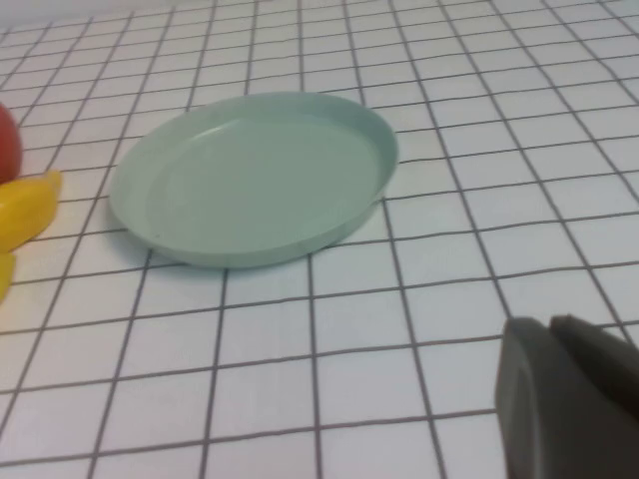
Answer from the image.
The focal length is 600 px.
depth from camera for the surface at [482, 37]
Answer in a sentence.
The distance between the lens and the surface at [482, 37] is 0.589 meters.

Distance, the surface at [49, 172] to the surface at [218, 226]? Answer in a sentence.
The distance separating the surface at [49, 172] and the surface at [218, 226] is roughly 0.167 meters.

Which one is more distant from the lens: the surface at [49, 172] or the surface at [46, 307]? Answer in a sentence.
Of the surface at [49, 172] and the surface at [46, 307], the one sitting further away is the surface at [49, 172].

Can you tell how much farther the camera is from the surface at [461, 60] than from the surface at [617, 123]? Answer in a sentence.
The additional distance from the camera to the surface at [461, 60], beyond the surface at [617, 123], is 0.115 meters.

How far does the camera sit from the surface at [319, 156]? Answer in a sentence.
The surface at [319, 156] has a depth from the camera of 0.436 meters.

